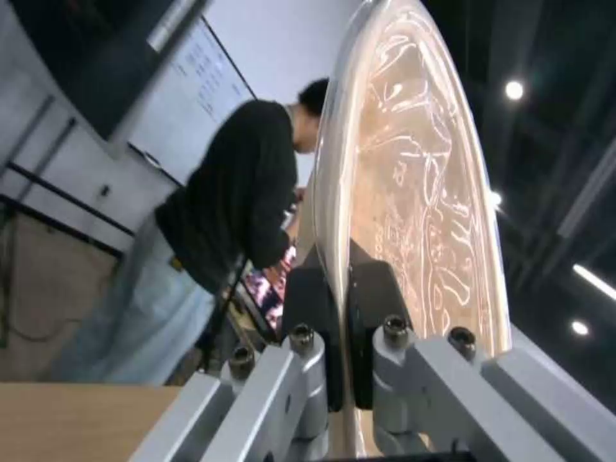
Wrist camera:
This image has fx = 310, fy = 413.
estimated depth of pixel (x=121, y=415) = 71 centimetres.
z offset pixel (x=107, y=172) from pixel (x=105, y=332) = 126 centimetres.
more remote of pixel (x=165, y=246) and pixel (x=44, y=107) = Pixel (x=44, y=107).
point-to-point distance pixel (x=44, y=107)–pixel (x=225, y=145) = 160 centimetres.
